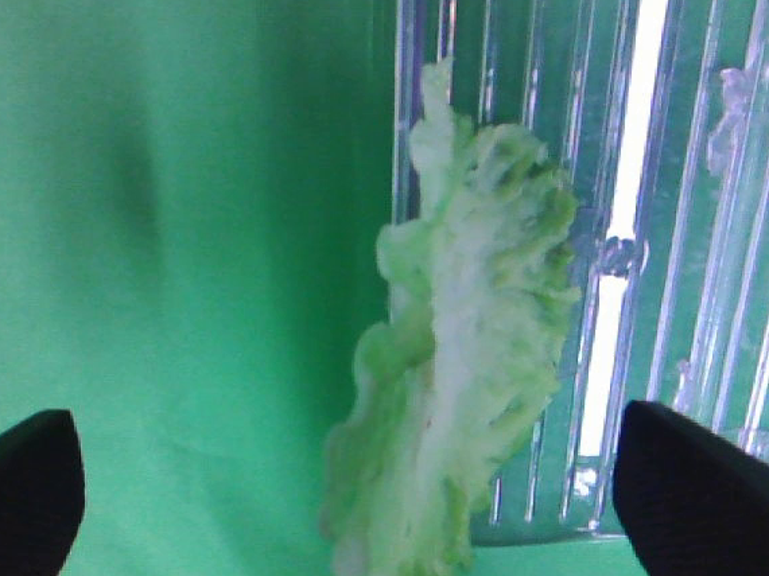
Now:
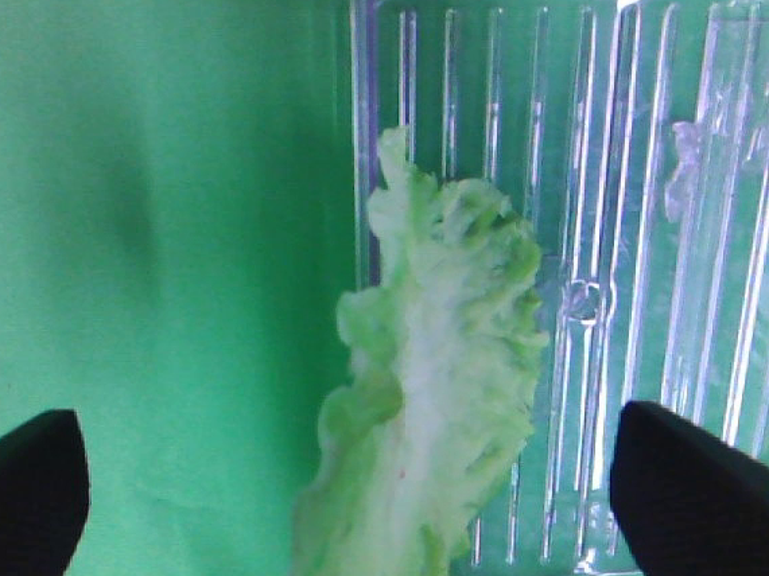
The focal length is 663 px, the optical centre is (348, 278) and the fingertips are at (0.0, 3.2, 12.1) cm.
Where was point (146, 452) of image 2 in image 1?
[167, 399]
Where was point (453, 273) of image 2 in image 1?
[485, 223]
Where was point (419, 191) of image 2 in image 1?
[457, 132]
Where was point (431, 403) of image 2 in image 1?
[459, 353]
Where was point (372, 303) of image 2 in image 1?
[412, 234]
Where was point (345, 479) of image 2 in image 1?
[378, 421]
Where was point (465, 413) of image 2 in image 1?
[491, 367]
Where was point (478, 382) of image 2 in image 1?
[506, 336]
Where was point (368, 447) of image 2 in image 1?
[400, 391]
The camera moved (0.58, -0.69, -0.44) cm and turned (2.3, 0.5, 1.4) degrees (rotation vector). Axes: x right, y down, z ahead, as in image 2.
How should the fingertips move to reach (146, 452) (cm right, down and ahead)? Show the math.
In image 1: (167, 399)
Lens distortion: small
Corrected for the turn = (167, 399) rotated by (-2.3, -0.5, -1.4) degrees = (163, 432)
Parallax in y = 432 - 452 = -20 px
Pixels from centre = 432 - 278 = 154 px
Depth = (focal length * move down - pixels from centre * move ahead) / parallax = (663 * (-0.69) - 154 * (-0.44)) / (-20) = (-457.47 - (-67.76)) / (-20) = -389.71 / (-20) = 19.5 cm
Right of the camera = (x - centre x) * depth / focal length = (146 - 348) * 19.5 / 663 = -5.9 cm
Down from the camera = (y - centre y) * depth / focal length = (452 - 278) * 19.5 / 663 = 5.1 cm
From the fingertips = (right, down, depth) - fingertips = (-5.9, 5.1, 19.5) - (0.0, 3.2, 12.1) = (-5.9, 1.9, 7.4) cm
Would the fingertips close on that exact spot? no
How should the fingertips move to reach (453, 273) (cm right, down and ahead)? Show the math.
In image 1: (485, 223)
Lens distortion: small
Corrected for the turn = (485, 223) rotated by (-2.3, -0.5, -1.4) degrees = (478, 247)
Parallax in y = 247 - 273 = -26 px
Pixels from centre = 247 - 278 = -31 px
Depth = (focal length * move down - pixels from centre * move ahead) / parallax = (663 * (-0.69) - (-31) * (-0.44)) / (-26) = (-457.47 - 13.64) / (-26) = -471.11 / (-26) = 18.1 cm
Right of the camera = (x - centre x) * depth / focal length = (453 - 348) * 18.1 / 663 = 2.9 cm
Down from the camera = (y - centre y) * depth / focal length = (273 - 278) * 18.1 / 663 = -0.1 cm
From the fingertips = (right, down, depth) - fingertips = (2.9, -0.1, 18.1) - (0.0, 3.2, 12.1) = (2.9, -3.3, 6.0) cm
Would the fingertips close on that exact spot? no
